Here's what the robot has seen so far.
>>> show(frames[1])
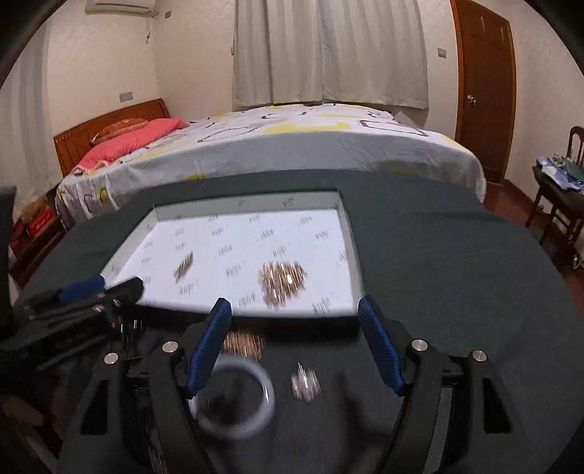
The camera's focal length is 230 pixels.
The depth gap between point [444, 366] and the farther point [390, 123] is 641 millimeters.
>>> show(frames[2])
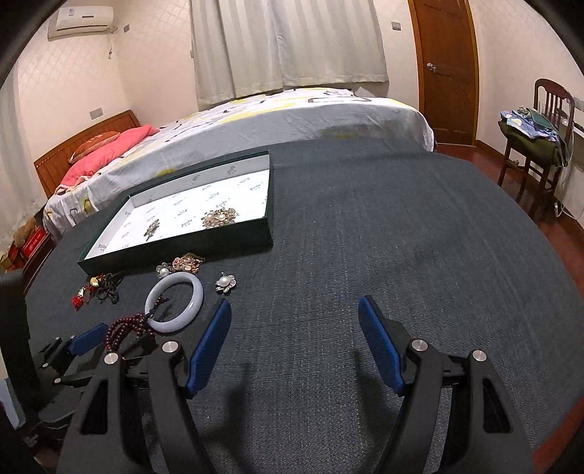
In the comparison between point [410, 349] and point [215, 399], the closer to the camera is point [410, 349].
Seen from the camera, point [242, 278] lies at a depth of 205 millimeters.
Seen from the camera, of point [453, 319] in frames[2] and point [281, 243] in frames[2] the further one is point [281, 243] in frames[2].
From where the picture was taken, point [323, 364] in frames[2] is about 134 millimeters away.
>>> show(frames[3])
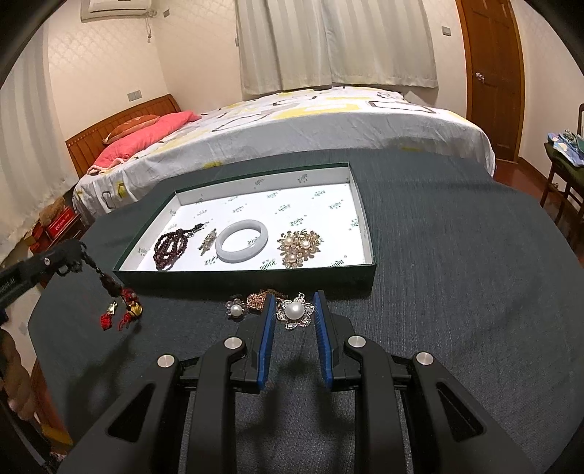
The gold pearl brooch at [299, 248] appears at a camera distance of 238 millimeters.
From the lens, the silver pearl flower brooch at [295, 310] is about 120 millimeters away.
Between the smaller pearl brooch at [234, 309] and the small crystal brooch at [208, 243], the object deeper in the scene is the small crystal brooch.
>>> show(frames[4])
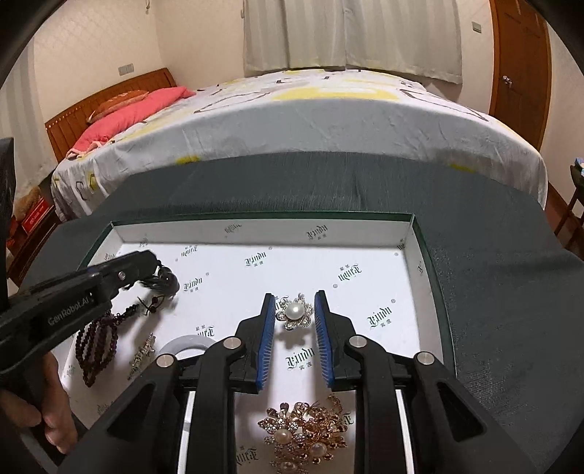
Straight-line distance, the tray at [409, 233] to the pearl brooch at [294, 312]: 108 millimeters.
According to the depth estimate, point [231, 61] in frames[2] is 1338 millimeters from the camera.
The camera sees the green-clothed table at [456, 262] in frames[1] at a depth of 223 millimeters.
